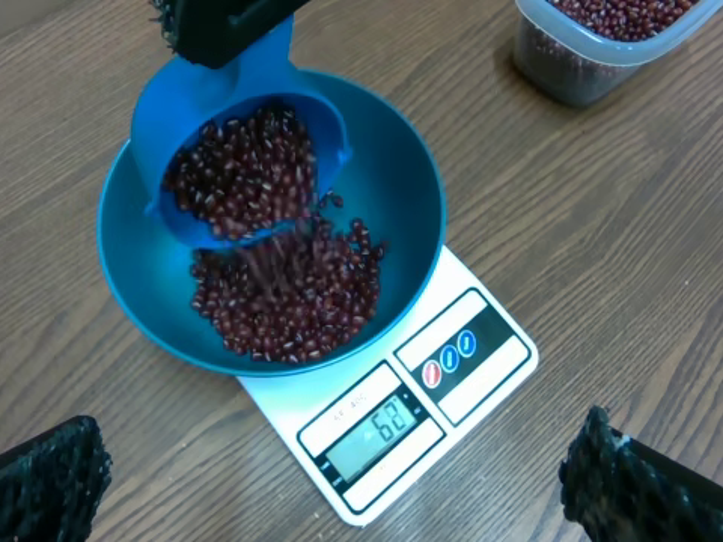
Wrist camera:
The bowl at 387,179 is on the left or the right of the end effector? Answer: Right.
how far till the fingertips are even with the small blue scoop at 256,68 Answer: 9.5 centimeters.
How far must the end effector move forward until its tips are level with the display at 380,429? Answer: 13.8 centimeters.
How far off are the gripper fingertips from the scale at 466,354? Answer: 21.1 centimeters.
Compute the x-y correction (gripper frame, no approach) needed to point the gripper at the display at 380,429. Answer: Right by 2.0 centimeters, then down by 12.9 centimeters.
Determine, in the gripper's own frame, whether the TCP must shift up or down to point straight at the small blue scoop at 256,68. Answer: Up.
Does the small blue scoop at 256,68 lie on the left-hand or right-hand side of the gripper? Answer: Left.
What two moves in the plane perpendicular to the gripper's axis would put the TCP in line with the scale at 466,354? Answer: Right by 7.3 centimeters, then down by 10.1 centimeters.
